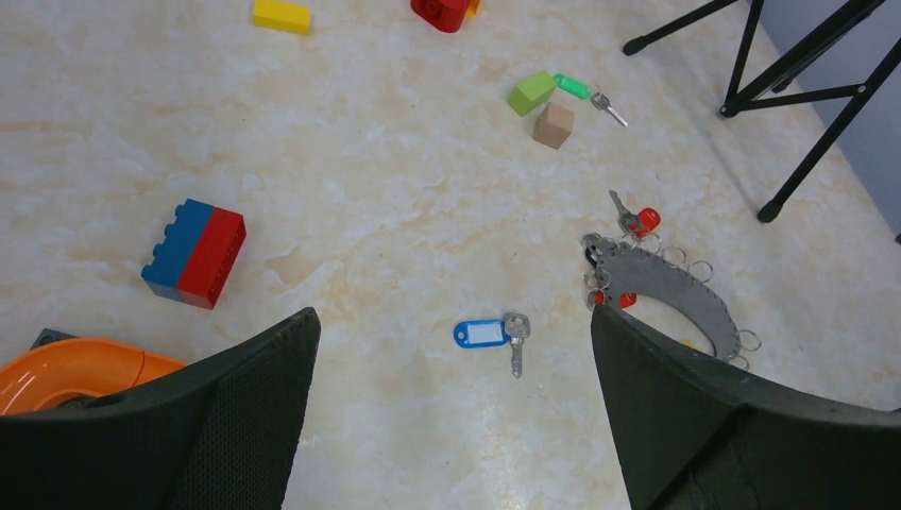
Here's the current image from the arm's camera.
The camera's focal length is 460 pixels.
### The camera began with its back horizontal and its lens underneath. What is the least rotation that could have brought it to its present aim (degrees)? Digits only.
30

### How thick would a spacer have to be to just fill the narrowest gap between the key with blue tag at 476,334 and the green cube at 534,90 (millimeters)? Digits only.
229

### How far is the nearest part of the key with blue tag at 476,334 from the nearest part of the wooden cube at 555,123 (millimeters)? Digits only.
202

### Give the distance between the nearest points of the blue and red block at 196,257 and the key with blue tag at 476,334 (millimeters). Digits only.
170

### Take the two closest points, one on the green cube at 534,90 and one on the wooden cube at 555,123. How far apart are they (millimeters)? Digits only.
11

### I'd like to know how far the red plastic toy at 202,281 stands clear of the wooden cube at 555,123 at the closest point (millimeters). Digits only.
294

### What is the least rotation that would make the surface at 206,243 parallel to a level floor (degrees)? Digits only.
2

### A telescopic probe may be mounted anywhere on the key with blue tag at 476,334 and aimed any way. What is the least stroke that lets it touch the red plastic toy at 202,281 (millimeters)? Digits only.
170

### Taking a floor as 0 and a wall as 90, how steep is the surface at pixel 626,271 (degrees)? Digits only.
3

